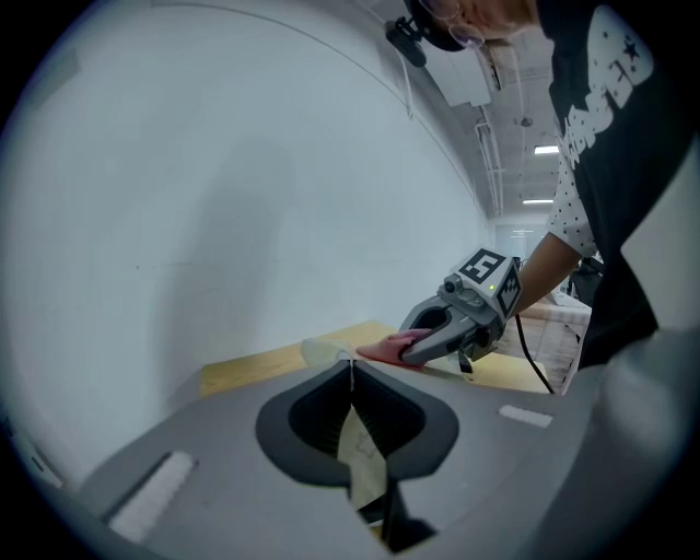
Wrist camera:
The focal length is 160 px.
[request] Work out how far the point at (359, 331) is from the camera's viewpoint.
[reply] 567 millimeters
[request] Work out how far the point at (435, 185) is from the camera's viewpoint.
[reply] 1107 millimeters
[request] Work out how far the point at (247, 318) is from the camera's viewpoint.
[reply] 380 millimeters
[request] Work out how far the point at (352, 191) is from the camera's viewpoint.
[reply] 573 millimeters
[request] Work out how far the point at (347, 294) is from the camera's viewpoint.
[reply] 594 millimeters
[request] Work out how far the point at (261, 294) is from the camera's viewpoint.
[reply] 402 millimeters
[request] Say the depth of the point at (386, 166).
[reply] 696 millimeters
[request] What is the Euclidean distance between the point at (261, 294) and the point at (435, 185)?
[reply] 1378 millimeters
